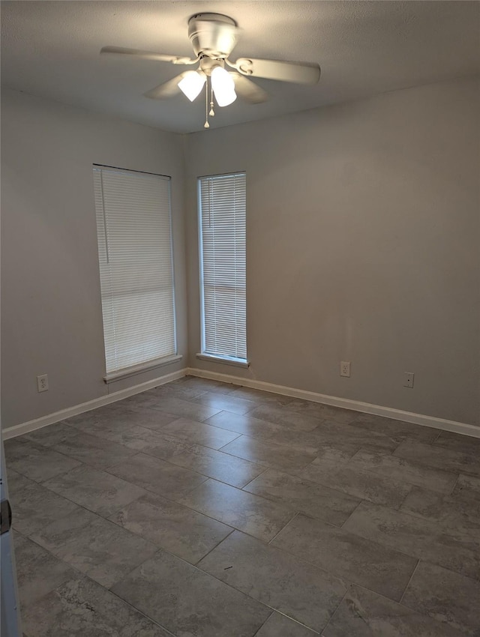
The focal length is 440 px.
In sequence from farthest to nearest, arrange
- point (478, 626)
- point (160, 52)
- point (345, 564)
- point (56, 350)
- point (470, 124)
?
point (56, 350) → point (470, 124) → point (160, 52) → point (345, 564) → point (478, 626)

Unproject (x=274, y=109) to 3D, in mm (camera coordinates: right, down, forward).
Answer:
(266, -1632, 3453)

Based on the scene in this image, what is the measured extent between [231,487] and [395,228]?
7.05 feet

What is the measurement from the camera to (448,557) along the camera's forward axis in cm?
195

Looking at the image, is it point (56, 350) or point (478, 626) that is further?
point (56, 350)

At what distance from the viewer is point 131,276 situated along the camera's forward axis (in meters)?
4.00

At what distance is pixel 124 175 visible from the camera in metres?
3.83

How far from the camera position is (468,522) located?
7.15ft

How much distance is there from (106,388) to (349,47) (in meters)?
3.07

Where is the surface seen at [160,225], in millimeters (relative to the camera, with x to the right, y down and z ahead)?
(-755, -883, 4230)

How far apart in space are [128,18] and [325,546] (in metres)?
2.60

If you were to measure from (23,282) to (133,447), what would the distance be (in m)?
1.41

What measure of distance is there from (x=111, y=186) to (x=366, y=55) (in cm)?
221

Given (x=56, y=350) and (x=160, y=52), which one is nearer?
(x=160, y=52)

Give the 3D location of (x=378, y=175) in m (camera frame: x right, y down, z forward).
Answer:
(1.03, -1.06, 3.29)

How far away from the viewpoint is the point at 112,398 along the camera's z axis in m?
3.89

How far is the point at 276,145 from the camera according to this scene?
147 inches

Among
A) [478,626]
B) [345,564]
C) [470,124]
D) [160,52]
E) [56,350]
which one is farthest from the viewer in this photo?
[56,350]

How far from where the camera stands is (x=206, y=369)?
4.56m

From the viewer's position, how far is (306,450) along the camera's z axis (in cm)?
295

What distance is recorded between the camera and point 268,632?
5.22 feet

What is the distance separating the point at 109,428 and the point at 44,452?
1.65 feet

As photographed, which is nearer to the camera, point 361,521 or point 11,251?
point 361,521
